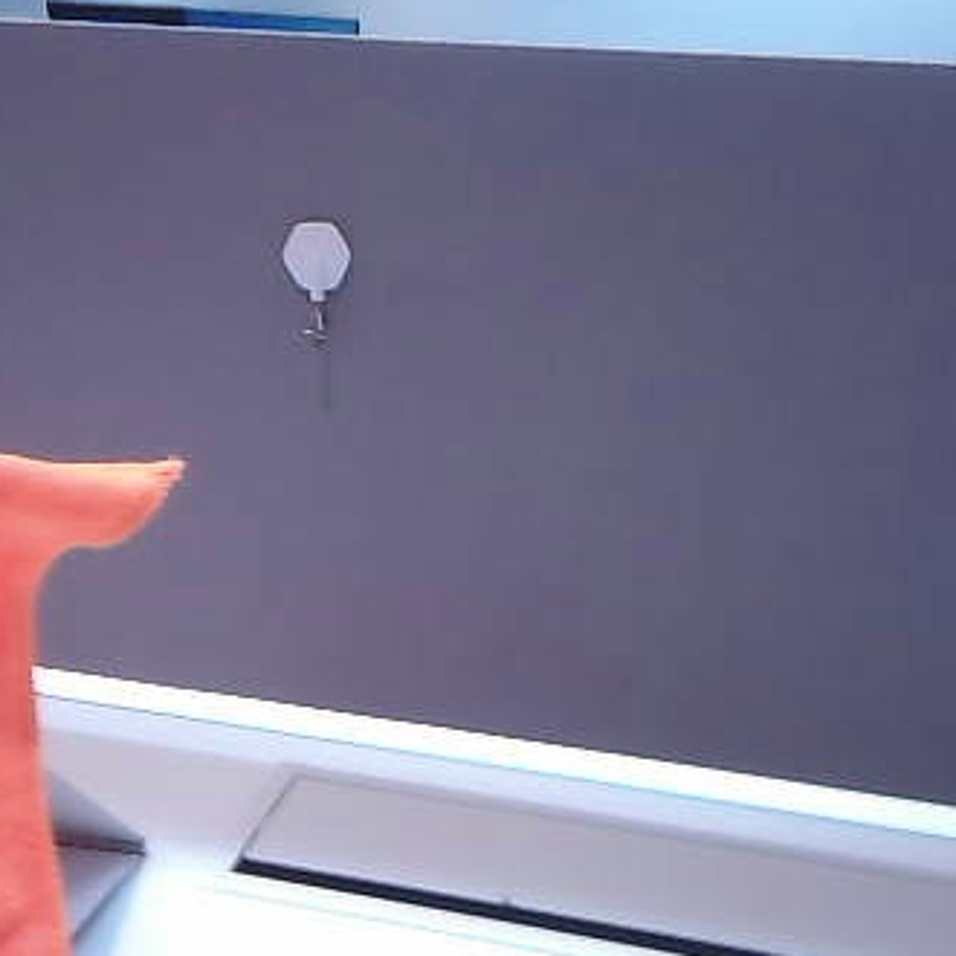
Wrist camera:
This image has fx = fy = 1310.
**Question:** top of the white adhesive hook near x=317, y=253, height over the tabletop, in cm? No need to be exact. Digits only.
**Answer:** 26

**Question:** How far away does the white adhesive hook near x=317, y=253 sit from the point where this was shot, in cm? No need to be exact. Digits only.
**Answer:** 59

